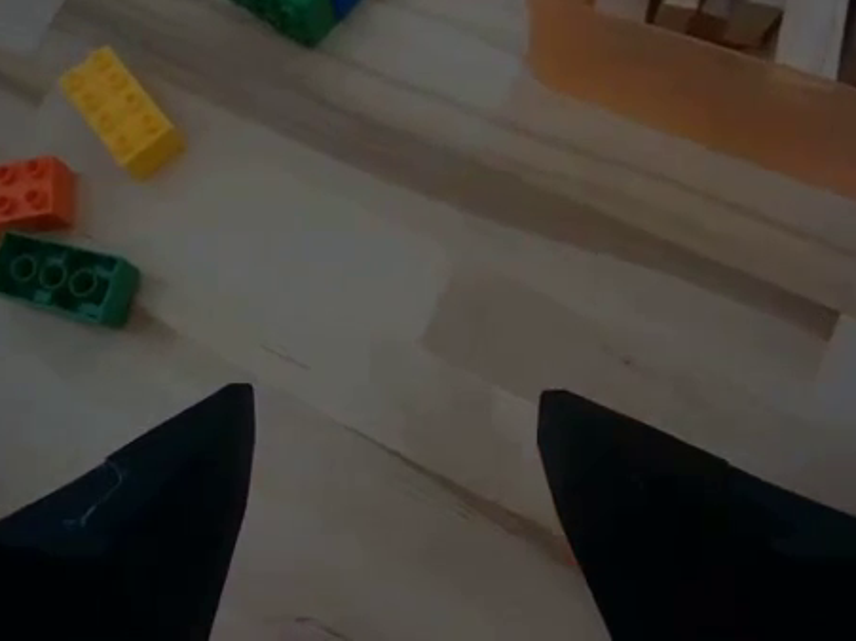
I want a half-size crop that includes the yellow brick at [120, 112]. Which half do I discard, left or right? Right
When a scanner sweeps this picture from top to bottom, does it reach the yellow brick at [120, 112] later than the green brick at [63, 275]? No
